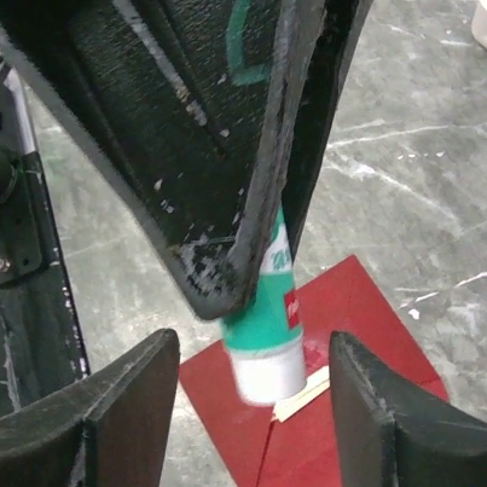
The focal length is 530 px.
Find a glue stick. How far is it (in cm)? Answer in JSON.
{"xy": [262, 331], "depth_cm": 11.8}
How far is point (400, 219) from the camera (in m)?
0.405
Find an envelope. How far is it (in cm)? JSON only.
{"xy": [277, 452], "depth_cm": 37.9}
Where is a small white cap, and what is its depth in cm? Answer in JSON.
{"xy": [270, 376], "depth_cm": 12.1}
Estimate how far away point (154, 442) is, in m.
0.120
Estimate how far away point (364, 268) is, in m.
0.399
